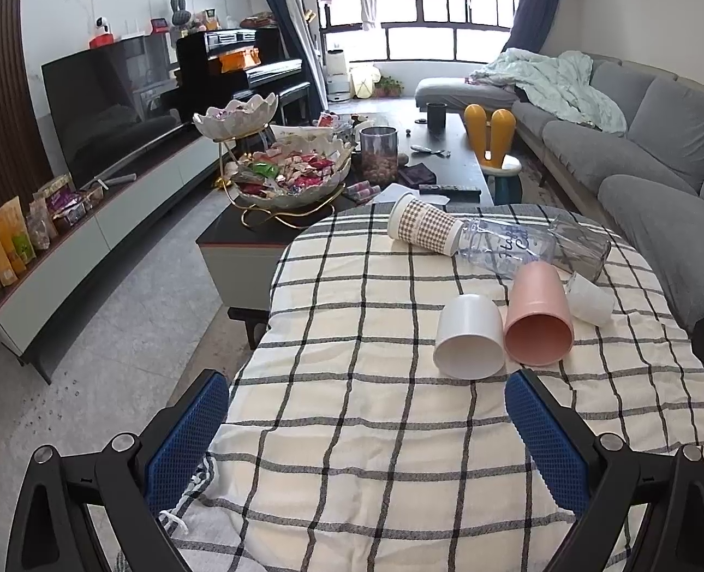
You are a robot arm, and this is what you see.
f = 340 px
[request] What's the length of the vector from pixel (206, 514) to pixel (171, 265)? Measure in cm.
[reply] 142.5
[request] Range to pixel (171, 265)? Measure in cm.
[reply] 141.1
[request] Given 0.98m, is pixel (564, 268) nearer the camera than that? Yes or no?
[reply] yes
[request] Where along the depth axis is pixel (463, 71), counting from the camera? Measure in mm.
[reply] 3739
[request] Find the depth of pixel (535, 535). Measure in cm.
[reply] 17.9
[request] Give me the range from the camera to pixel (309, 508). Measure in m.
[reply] 0.225
